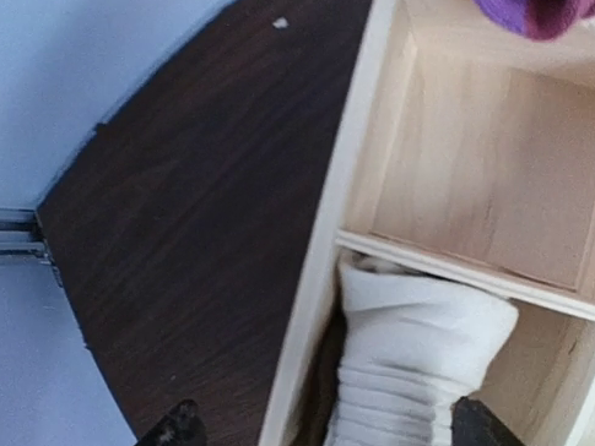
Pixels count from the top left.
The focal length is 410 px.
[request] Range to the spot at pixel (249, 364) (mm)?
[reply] From where the picture was taken, the spot at pixel (249, 364) is about 181 millimetres away.
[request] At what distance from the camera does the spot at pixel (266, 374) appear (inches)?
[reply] The estimated depth of the spot at pixel (266, 374) from the camera is 7 inches.
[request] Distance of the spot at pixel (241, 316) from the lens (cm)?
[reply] Relative to the camera, the spot at pixel (241, 316) sits at a depth of 18 centimetres.
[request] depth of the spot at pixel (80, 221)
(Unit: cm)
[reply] Seen from the camera, the spot at pixel (80, 221) lies at a depth of 23 centimetres.
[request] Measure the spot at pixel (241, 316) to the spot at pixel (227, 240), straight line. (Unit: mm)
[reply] The estimated distance from the spot at pixel (227, 240) to the spot at pixel (241, 316) is 35 millimetres.
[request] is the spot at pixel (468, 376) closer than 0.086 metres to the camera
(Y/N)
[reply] N
